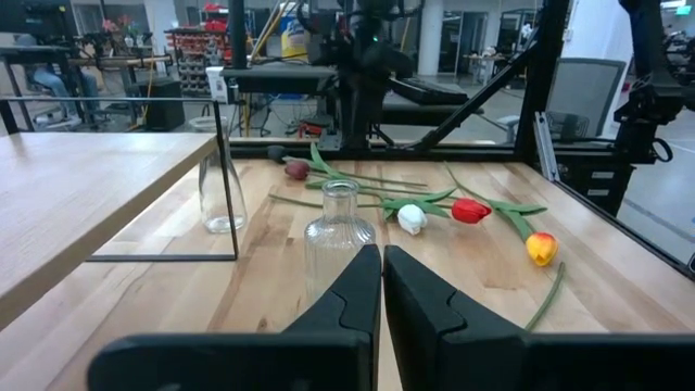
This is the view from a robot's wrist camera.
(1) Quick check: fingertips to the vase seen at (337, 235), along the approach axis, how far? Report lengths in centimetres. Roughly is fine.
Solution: 15 centimetres in the pointing direction.
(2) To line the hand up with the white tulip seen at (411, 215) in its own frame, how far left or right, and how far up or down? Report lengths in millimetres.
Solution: Move the gripper 65 millimetres right and 118 millimetres down.
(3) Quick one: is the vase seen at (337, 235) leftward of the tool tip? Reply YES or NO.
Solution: YES
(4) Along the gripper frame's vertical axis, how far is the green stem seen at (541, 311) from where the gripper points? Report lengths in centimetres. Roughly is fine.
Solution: For the arm to point straight at the green stem seen at (541, 311), its up/down shift in the gripper's own frame is 15 centimetres down.
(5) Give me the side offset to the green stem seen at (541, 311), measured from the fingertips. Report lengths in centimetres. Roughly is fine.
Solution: Just about 16 centimetres right.
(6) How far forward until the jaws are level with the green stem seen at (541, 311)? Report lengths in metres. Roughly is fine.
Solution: 0.17 metres.
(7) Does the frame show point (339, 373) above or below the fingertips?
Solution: Point (339, 373) appears below the fingertips in the frame.
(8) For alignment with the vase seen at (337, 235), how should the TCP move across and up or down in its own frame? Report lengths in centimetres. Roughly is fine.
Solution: To line the gripper up with the vase seen at (337, 235) in its own frame, it should move 2 centimetres left and 6 centimetres down.
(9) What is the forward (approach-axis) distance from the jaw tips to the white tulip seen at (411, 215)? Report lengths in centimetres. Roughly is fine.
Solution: I'd say 32 centimetres.
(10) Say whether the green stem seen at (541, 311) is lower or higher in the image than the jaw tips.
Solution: The green stem seen at (541, 311) is lower in the image.
